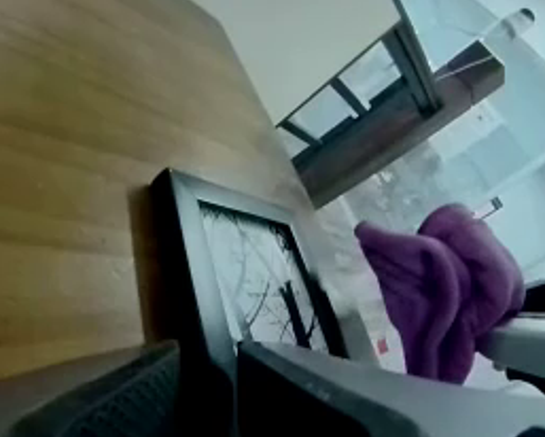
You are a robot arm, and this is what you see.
Input: how far away is the spot at pixel column 448, row 41 from the camera in this shot
Answer in a sentence.
Output: Its depth is about 114.5 inches.
Input: Between the spot at pixel column 476, row 181 and the spot at pixel column 1, row 85, which is at greater depth? Tell me briefly.
Output: The spot at pixel column 476, row 181, I'd say.
Input: Which of these is closer to the viewer: the spot at pixel column 302, row 270 or the spot at pixel column 174, row 11? Tell me briefly.
Output: The spot at pixel column 302, row 270.
